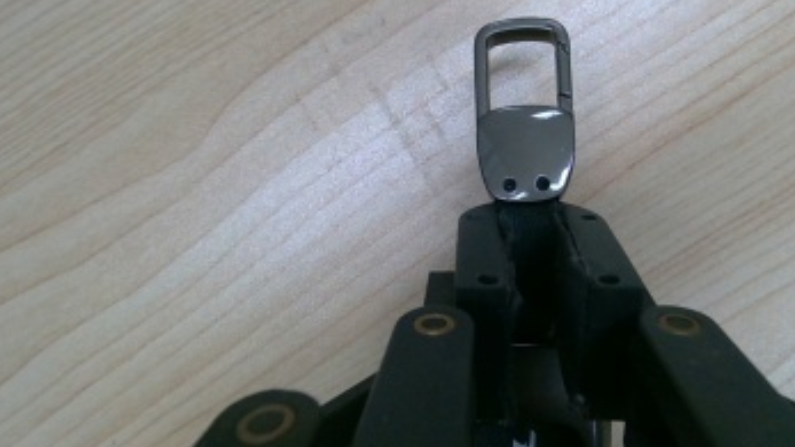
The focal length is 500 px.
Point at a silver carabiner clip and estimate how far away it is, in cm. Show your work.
Location: (525, 131)
Opposite edges: (521, 19), (528, 199)
Apparent size = √((528 − 521)² + (199 − 19)²) = 180 px
Actual size ≈ 3.4 cm
Depth = focal length × actual size ÷ apparent size = 500 × 3.4 ÷ 180 = 9.4 cm
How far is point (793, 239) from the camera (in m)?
0.131
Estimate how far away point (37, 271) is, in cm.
13.3
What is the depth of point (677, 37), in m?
0.128
